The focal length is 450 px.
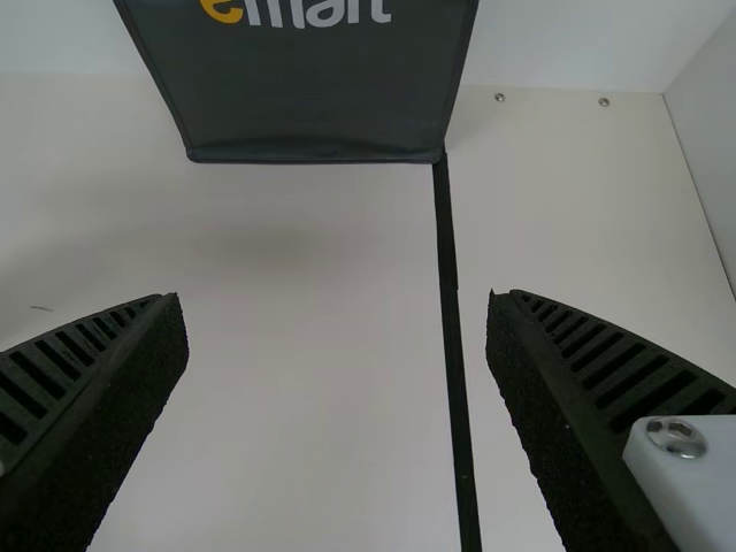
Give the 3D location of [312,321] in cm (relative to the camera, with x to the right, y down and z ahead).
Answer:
(-5.6, 4.5, 44.9)

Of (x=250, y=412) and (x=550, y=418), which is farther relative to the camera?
(x=250, y=412)

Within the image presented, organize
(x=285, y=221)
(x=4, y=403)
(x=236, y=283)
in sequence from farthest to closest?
(x=285, y=221)
(x=236, y=283)
(x=4, y=403)

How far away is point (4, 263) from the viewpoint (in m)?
0.46

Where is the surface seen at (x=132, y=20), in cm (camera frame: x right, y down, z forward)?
(-19.5, -21.1, 36.8)

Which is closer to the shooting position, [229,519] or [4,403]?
[4,403]

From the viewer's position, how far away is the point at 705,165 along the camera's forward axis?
20.83 inches

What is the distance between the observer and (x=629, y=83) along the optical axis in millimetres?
592

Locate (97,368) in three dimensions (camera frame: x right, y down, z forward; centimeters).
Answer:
(-5.0, 1.7, 8.2)

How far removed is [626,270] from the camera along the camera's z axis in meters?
0.49

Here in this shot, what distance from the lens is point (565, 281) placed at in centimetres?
48.0

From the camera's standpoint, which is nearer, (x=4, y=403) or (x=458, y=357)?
(x=4, y=403)

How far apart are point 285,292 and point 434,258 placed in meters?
0.16

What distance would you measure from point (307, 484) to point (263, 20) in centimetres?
38.5

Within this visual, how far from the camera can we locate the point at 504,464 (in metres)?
0.40

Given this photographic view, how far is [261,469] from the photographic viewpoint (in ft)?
1.28

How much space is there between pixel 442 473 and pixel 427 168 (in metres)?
0.33

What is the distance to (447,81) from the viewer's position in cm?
43.0

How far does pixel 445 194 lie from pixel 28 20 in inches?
20.35

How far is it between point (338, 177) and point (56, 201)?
1.030 ft

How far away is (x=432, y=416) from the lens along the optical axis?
41.6 centimetres

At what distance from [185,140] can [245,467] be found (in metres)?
0.35

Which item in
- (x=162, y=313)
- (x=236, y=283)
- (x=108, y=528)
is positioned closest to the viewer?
(x=162, y=313)
